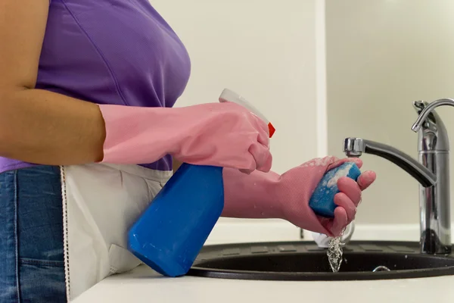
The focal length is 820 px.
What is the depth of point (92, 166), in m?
1.083
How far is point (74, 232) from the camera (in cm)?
105.9
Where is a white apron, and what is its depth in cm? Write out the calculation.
Location: (103, 218)
Endpoints: (71, 300), (122, 165)
Apparent span = √((122 - 71)² + (300 - 165)²) = 144 px
True span ≈ 19.1 cm
Depth = focal length · true span / apparent span = 820 · 19.1 / 144 = 108.8 cm
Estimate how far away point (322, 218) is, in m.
1.255
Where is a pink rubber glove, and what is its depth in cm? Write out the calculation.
Location: (187, 135)
Endpoints: (107, 131), (267, 140)
Apparent span = √((267 - 107)² + (140 - 131)²) = 160 px
True span ≈ 21.0 cm
Depth = focal length · true span / apparent span = 820 · 21.0 / 160 = 107.6 cm
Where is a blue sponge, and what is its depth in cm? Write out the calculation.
Location: (331, 188)
Endpoints: (315, 212), (351, 162)
Apparent span = √((351 - 315)² + (212 - 162)²) = 62 px
True span ≈ 9.2 cm
Depth = focal length · true span / apparent span = 820 · 9.2 / 62 = 121.7 cm
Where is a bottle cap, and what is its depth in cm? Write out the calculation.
Location: (247, 104)
Endpoints: (222, 90), (275, 129)
Apparent span = √((275 - 222)² + (129 - 90)²) = 66 px
True span ≈ 9.7 cm
Depth = focal length · true span / apparent span = 820 · 9.7 / 66 = 120.5 cm
